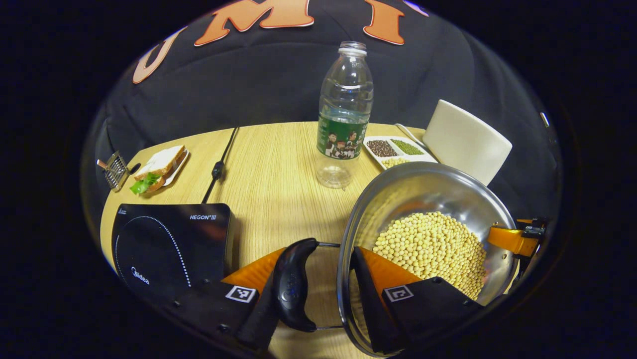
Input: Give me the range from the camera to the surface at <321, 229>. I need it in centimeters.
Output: 18.8cm
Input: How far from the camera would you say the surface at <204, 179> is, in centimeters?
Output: 23.8cm
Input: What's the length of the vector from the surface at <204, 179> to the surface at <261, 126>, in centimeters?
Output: 24.5cm
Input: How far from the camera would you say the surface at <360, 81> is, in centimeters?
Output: 13.4cm
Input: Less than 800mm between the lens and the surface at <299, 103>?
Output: yes
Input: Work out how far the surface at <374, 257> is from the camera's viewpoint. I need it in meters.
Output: 0.114m
